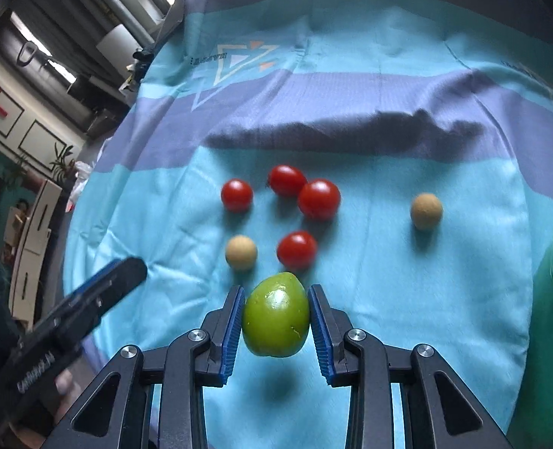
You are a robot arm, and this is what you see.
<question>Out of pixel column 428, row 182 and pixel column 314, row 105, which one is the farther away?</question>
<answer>pixel column 314, row 105</answer>
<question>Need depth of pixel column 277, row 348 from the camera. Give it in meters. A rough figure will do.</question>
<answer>0.10 m</answer>
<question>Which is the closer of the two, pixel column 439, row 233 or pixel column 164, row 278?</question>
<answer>pixel column 439, row 233</answer>
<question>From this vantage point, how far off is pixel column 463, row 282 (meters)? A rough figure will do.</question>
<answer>0.12 m</answer>
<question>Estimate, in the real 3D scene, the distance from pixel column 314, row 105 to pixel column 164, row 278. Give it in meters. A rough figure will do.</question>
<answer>0.22 m</answer>
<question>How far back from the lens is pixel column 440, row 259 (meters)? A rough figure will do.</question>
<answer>0.13 m</answer>
